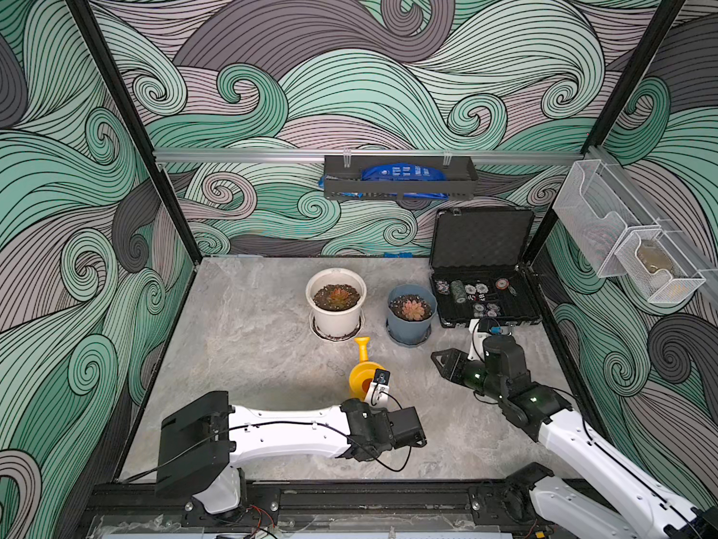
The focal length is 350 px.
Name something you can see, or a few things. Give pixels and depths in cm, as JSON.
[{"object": "blue-grey flower pot", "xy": [406, 333], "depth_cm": 98.2}, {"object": "red-green succulent", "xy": [337, 297], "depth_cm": 98.0}, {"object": "white flower pot", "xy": [336, 297], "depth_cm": 98.0}, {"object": "black tool case", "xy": [476, 275], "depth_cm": 113.8}, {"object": "blue-grey pot saucer", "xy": [428, 335], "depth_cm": 102.4}, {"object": "blue object in basket", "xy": [395, 172], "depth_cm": 94.3}]
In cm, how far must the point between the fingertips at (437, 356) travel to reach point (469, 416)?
20.0
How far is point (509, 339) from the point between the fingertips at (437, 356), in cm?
21.1
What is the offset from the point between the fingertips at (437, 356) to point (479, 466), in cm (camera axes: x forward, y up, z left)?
-1.3, -24.9, -9.3
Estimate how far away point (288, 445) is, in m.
0.47
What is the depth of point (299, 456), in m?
0.82
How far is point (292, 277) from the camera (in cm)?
118.6
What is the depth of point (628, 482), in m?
0.45
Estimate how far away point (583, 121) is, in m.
0.91
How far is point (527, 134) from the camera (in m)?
0.94
